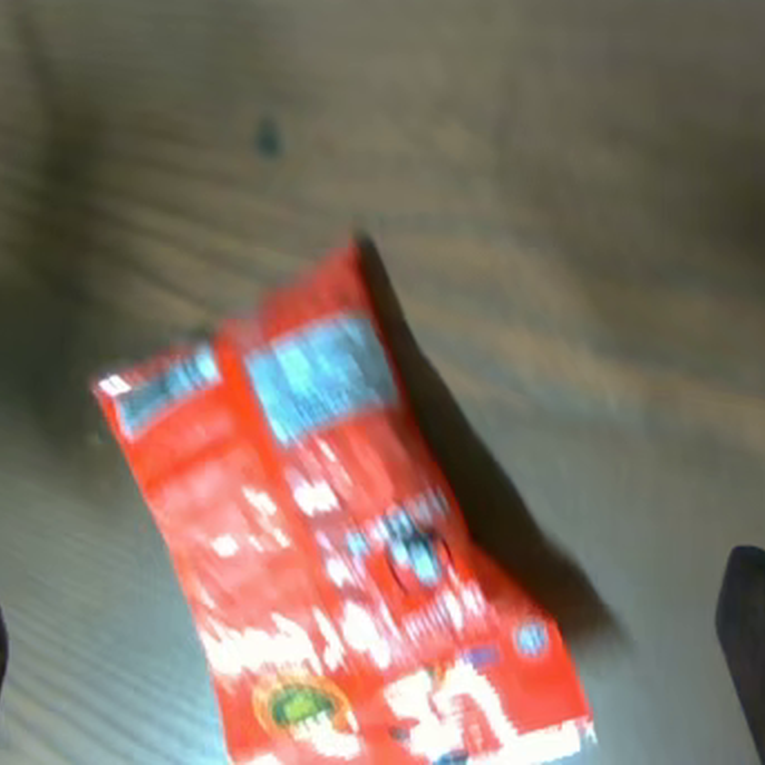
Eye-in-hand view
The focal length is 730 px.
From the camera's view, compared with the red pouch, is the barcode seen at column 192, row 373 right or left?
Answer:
left
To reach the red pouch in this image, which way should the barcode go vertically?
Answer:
down
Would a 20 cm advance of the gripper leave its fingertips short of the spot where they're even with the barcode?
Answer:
No.
